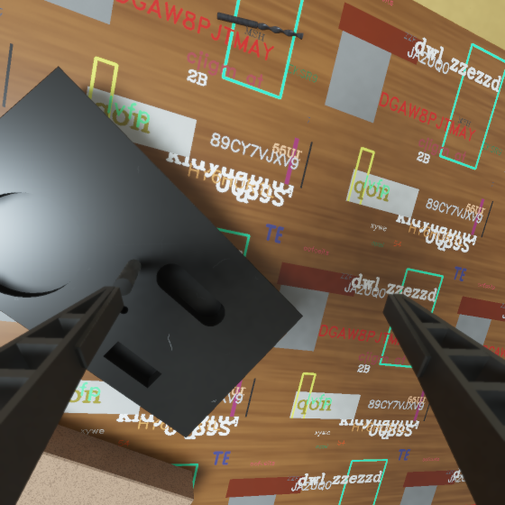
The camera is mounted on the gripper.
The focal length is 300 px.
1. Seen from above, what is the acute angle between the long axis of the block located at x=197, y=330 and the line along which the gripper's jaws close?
about 45 deg
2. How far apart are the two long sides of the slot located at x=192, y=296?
about 1.6 cm
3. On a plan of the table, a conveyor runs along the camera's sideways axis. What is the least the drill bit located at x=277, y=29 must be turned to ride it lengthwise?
about 4 deg
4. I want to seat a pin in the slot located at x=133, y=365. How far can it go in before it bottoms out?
about 1.0 cm
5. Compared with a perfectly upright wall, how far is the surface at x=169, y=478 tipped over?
about 0 deg
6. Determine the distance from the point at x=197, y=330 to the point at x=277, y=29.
about 18.9 cm
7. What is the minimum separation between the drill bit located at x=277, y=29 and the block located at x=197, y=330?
about 8.7 cm
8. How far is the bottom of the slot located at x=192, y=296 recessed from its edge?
about 1.5 cm
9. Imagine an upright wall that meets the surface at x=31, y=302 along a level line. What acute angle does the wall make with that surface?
about 88 deg
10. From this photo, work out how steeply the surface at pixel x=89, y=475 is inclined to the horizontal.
about 0 deg
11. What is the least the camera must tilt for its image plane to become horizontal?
about 18 deg
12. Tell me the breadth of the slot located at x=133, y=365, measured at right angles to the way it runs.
about 1.1 cm
